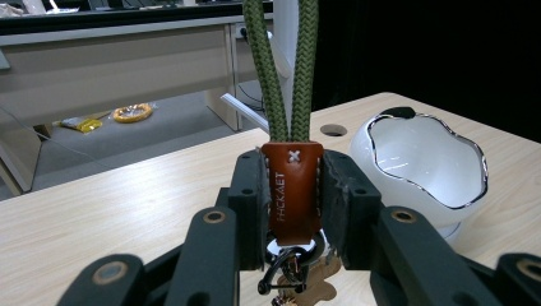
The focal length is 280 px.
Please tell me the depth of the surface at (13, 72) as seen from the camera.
42.7 inches, roughly.
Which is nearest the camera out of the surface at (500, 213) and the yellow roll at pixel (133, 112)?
The surface at (500, 213) is closer.
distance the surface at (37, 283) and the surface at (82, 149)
About 63.1 inches apart.
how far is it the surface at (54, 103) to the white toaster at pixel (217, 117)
I can't find the white toaster in this picture.
